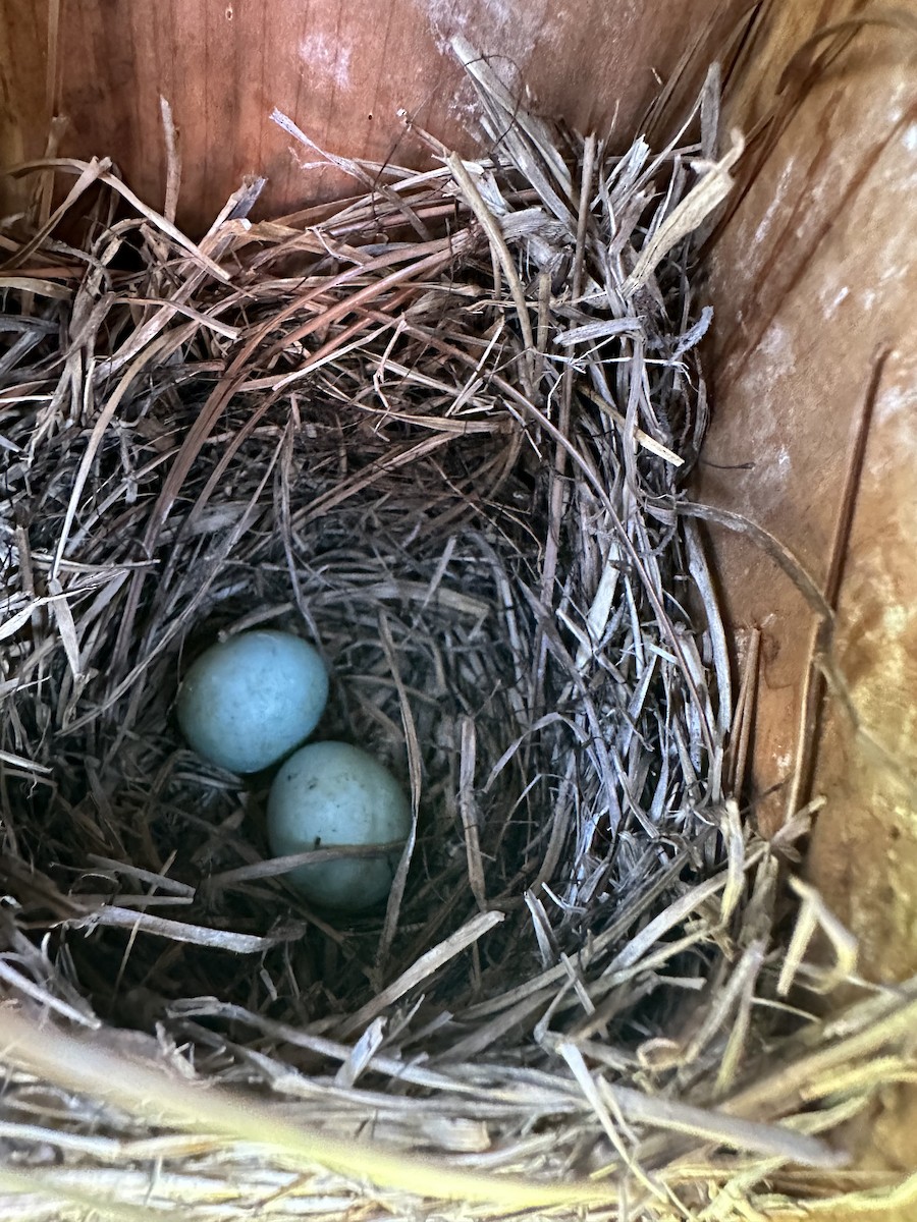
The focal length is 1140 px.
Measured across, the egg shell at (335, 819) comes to 17 millimeters.
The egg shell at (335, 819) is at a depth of 130 millimeters.
